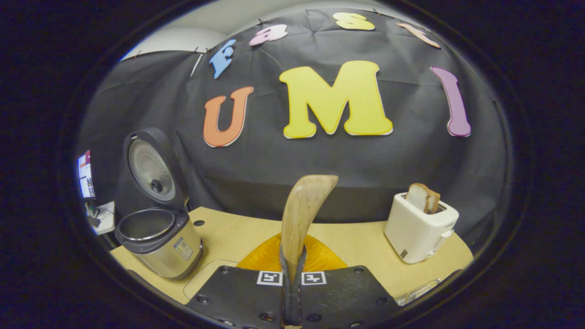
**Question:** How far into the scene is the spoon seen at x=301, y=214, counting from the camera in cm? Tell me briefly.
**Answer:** I'd estimate 9.3 cm.

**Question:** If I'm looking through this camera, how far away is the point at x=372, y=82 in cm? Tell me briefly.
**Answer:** Close to 33.5 cm.

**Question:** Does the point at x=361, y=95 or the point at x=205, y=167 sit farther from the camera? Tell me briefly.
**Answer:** That would be the point at x=205, y=167.

